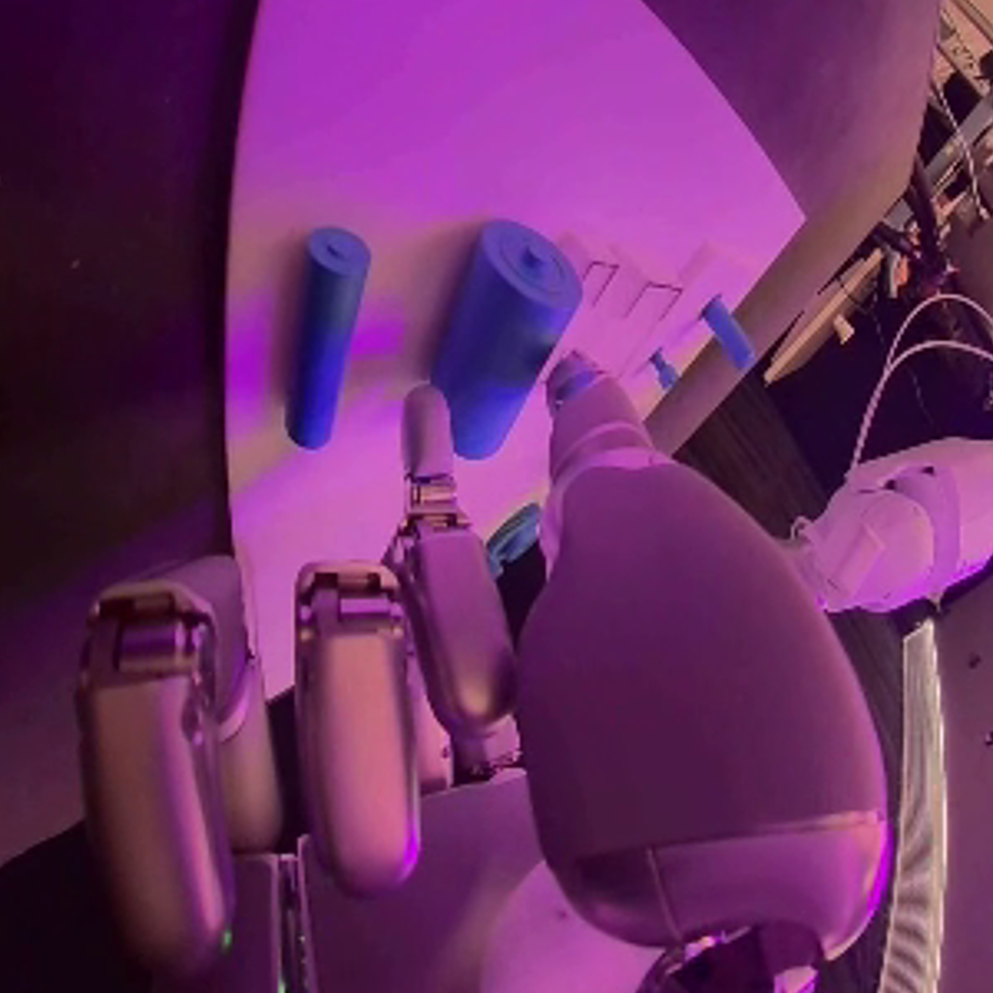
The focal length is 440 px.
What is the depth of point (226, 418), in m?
0.106
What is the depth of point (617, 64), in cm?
9.8
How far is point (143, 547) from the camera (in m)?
0.114
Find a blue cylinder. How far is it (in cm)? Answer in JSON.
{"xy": [335, 263], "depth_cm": 8.2}
